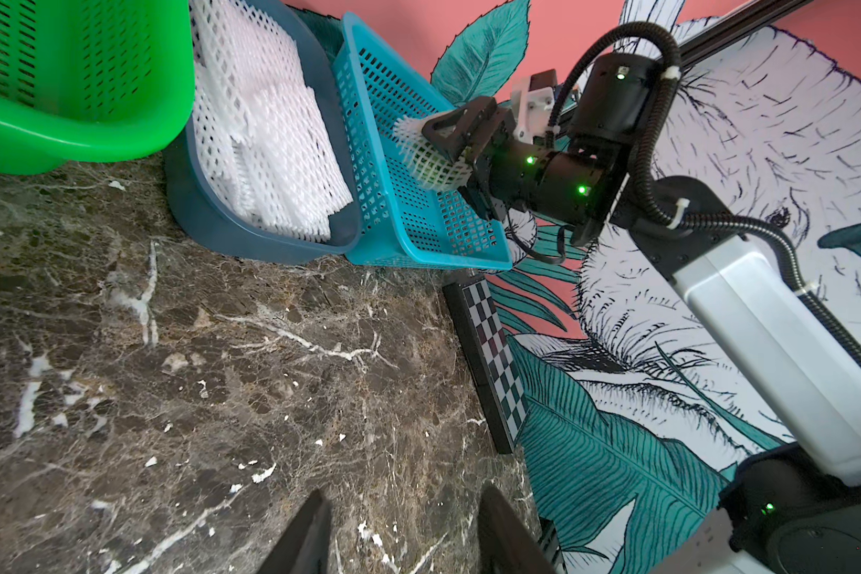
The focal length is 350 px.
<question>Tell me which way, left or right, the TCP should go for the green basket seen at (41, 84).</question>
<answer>left</answer>
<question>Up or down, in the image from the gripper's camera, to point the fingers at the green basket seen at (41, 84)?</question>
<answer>up</answer>
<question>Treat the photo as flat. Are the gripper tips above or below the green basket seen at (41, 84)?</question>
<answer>below</answer>
